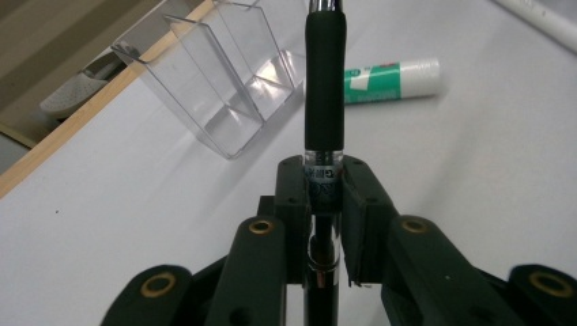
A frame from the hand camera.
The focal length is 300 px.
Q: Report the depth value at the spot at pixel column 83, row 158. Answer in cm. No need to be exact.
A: 31 centimetres
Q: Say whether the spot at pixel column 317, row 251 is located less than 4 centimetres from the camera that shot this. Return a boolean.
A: False
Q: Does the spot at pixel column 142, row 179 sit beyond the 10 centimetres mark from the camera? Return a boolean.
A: True
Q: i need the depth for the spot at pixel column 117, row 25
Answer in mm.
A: 1254 millimetres
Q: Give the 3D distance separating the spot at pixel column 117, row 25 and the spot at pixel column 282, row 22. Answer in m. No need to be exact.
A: 1.36 metres
